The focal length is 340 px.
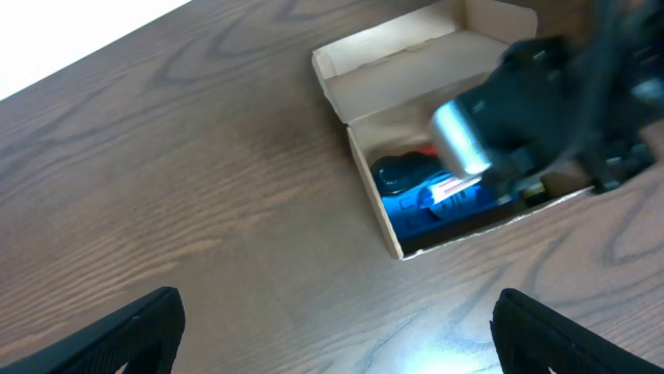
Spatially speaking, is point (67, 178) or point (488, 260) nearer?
point (488, 260)

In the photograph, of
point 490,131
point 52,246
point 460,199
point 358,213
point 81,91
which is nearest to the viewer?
point 490,131

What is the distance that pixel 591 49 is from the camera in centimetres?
17.6

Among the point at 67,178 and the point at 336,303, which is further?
the point at 67,178

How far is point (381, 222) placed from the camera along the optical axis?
14.25 inches

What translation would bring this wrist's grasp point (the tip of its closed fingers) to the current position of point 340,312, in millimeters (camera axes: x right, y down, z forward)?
(8, 107, 287)

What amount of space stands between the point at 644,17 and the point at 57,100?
0.64 metres

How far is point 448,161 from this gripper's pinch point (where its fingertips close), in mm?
122

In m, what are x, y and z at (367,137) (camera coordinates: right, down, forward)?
(0.036, -0.055, 0.370)

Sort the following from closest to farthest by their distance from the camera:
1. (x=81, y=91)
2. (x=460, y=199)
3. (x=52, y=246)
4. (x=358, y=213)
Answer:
(x=460, y=199), (x=358, y=213), (x=52, y=246), (x=81, y=91)

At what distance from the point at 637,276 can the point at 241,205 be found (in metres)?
0.45

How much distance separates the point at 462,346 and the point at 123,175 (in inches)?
18.45

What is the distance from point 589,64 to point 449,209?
21.0 cm

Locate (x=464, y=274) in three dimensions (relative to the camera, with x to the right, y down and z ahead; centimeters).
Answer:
(14.6, 9.8, 37.8)

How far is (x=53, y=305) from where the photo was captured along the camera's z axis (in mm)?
419

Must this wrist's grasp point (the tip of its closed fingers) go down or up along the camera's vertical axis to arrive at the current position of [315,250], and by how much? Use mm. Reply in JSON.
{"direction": "down", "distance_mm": 41}

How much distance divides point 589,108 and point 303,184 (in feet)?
0.99

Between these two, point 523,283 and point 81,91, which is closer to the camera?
point 523,283

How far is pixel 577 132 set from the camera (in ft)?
0.58

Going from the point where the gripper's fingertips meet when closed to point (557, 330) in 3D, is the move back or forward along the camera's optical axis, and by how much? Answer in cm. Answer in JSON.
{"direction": "back", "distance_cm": 2.7}

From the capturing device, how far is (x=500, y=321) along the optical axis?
9.1 cm

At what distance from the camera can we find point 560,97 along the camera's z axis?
186mm

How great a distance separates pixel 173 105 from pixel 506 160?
43.8 cm

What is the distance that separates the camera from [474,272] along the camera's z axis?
37.7 cm

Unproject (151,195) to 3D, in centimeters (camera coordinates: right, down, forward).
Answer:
(-23.8, 1.1, 43.7)

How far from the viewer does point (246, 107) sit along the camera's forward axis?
45.1 centimetres

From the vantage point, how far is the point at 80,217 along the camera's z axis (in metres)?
0.44
